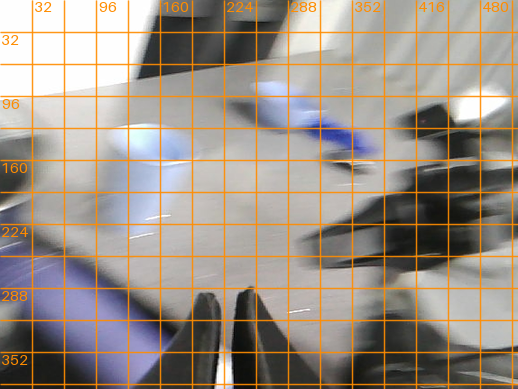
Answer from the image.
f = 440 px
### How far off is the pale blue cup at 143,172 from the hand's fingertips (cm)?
36.4

